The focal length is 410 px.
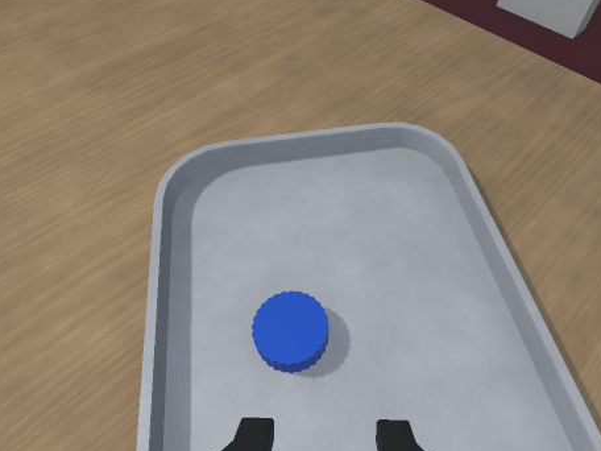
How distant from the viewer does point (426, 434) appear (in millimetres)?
195

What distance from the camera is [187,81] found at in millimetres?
368

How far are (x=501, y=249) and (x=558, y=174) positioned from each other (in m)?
0.106

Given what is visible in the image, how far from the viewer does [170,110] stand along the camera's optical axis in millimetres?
346

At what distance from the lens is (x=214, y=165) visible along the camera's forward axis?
29.9 cm

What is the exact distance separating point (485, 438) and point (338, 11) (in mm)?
403

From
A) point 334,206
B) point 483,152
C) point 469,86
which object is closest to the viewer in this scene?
point 334,206

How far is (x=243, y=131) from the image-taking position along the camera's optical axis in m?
0.328

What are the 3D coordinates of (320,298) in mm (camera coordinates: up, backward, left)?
(-43, -239, -13)

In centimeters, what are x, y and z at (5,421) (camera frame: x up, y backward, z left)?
(-9.7, -21.5, 14.4)

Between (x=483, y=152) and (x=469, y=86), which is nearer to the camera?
(x=483, y=152)

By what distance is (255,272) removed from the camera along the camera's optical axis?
0.826ft

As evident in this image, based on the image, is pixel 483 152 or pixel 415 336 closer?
pixel 415 336

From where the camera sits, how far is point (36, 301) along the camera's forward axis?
0.253 metres

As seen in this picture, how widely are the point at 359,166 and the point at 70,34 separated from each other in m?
0.320

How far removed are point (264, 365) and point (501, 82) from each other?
0.308 metres

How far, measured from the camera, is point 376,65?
37.1 cm
